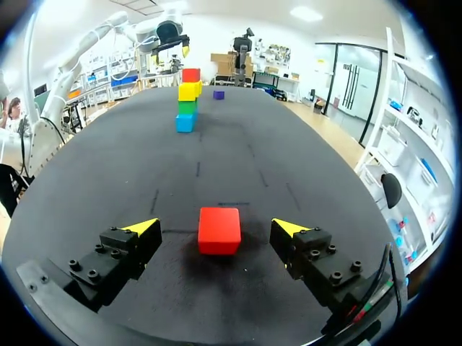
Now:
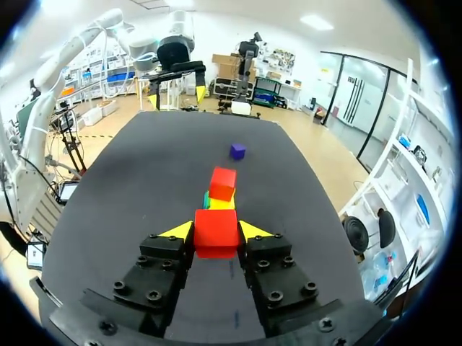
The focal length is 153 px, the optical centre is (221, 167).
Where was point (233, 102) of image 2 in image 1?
hidden
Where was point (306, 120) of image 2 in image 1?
[307, 111]
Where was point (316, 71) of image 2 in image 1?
[313, 62]
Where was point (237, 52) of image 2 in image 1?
[233, 49]
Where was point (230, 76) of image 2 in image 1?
[228, 72]
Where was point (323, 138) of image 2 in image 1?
[325, 126]
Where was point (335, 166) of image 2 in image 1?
[336, 148]
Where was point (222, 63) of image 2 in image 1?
[220, 60]
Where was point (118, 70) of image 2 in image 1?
[121, 74]
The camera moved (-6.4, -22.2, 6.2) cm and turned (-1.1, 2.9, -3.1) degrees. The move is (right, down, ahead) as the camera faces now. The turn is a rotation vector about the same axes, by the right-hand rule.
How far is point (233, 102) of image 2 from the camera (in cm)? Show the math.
Match in image 1: hidden, so can't triangulate
Depth by eye: about 233.8 cm
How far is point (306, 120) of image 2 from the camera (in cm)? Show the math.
Match in image 1: (307, 111)
Lens distortion: too large to triangulate
Depth by eye: about 350.1 cm
